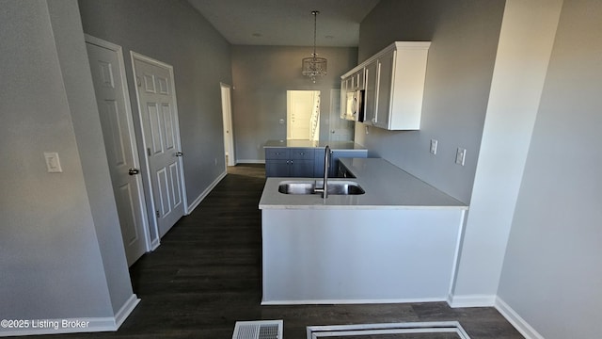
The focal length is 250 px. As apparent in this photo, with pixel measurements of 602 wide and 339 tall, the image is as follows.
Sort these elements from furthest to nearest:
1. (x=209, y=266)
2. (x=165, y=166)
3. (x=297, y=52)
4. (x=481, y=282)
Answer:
(x=297, y=52) > (x=165, y=166) > (x=209, y=266) > (x=481, y=282)

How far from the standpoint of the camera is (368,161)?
3260 millimetres

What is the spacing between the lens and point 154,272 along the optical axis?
7.55 feet

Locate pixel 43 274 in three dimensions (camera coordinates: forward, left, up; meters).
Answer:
(1.58, 1.62, -0.66)

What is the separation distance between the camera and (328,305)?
6.32 feet

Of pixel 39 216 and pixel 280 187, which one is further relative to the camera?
pixel 280 187

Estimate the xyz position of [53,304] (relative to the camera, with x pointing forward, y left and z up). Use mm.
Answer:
(1644, 1616, -880)

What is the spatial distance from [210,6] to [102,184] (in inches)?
125

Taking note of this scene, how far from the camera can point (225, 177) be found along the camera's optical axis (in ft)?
18.1

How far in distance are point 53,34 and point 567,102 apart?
2.78 m

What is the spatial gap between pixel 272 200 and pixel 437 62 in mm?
1771

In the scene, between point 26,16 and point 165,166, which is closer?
point 26,16

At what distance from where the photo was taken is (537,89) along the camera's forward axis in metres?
1.57

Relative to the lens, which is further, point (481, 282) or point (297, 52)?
point (297, 52)

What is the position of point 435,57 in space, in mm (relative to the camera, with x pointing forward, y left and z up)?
(2127, -1139, 940)

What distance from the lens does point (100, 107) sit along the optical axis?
197 cm

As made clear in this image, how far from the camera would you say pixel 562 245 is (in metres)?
1.47

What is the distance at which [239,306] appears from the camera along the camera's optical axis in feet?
6.27

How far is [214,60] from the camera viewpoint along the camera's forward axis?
4828 millimetres

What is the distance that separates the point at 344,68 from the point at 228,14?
3188mm

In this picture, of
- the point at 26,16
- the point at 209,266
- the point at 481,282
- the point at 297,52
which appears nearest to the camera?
the point at 26,16

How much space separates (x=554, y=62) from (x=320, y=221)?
68.0 inches

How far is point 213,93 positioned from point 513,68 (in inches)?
175
